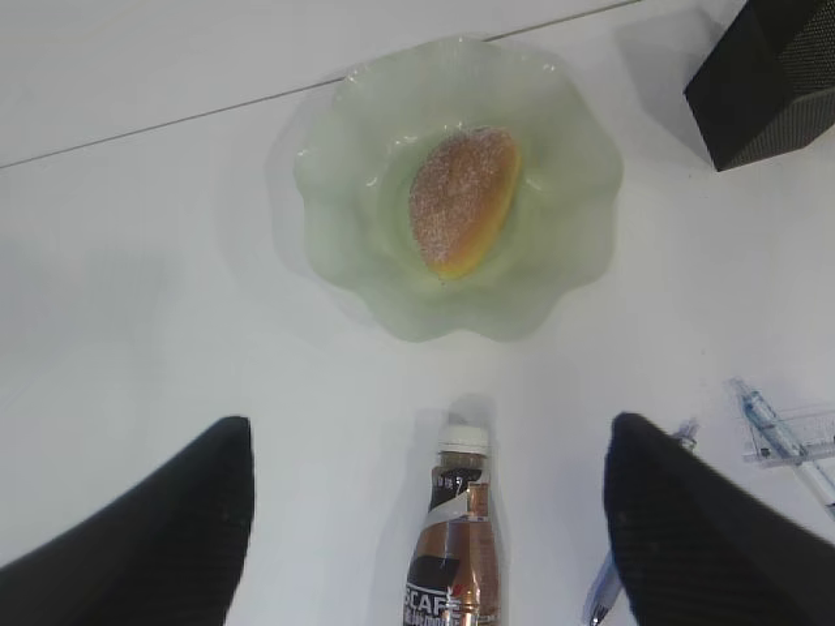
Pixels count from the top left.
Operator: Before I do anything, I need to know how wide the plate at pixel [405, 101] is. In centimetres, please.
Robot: 21.4
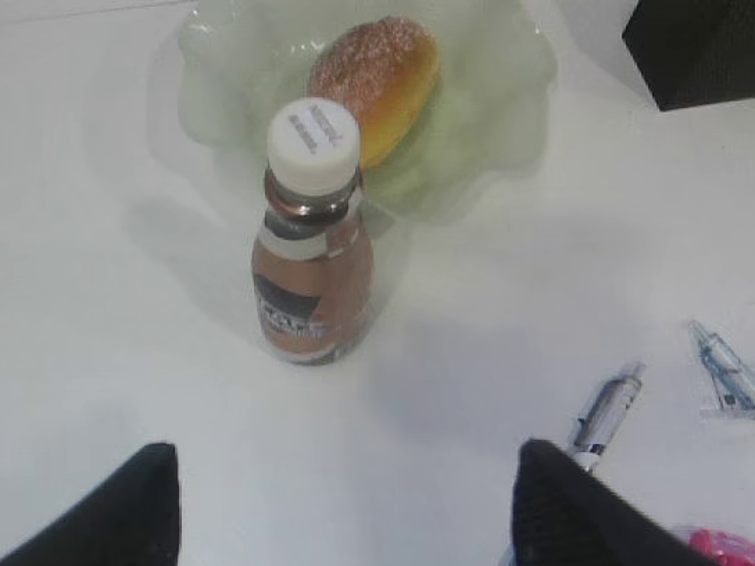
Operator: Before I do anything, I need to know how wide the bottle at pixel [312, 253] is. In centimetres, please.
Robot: 4.4
